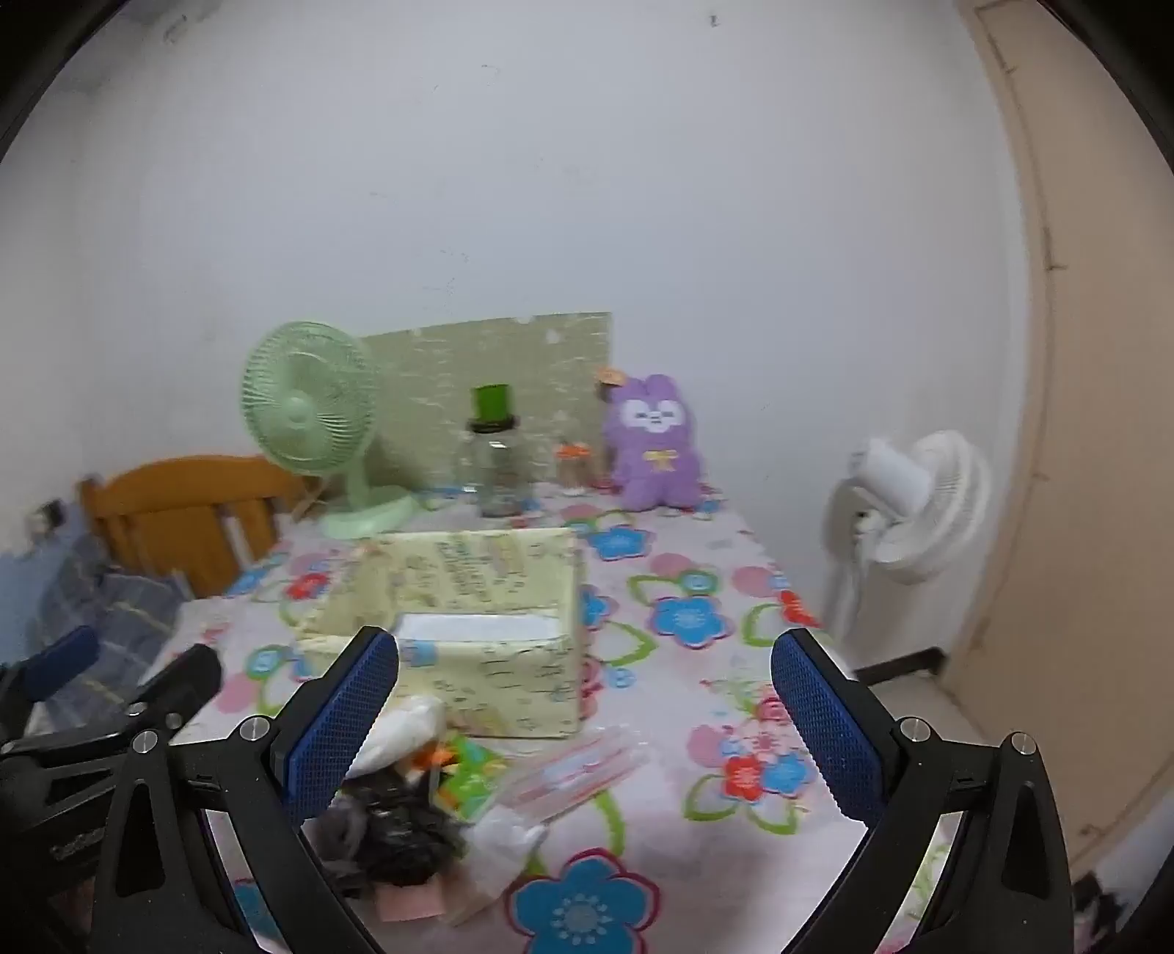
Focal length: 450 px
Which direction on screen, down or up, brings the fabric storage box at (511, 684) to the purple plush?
up
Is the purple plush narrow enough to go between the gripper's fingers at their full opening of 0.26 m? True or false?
true
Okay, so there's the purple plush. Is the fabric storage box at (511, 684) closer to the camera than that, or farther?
closer
